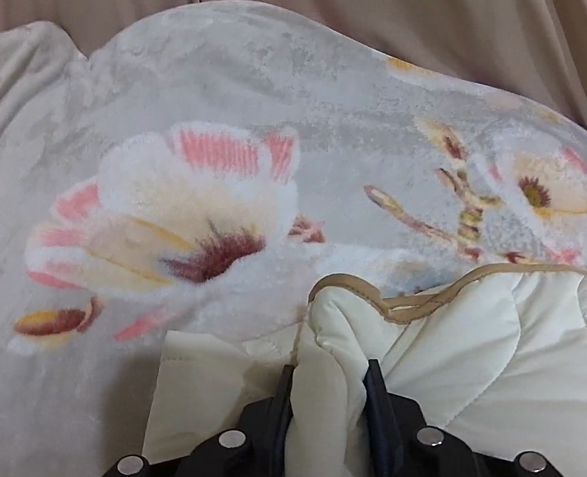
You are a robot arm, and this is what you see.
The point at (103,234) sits 18 cm from the camera.
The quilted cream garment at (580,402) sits 10 cm from the camera.
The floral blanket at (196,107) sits 26 cm from the camera.
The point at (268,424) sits 8 cm from the camera.
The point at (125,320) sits 14 cm from the camera.
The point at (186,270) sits 16 cm from the camera.
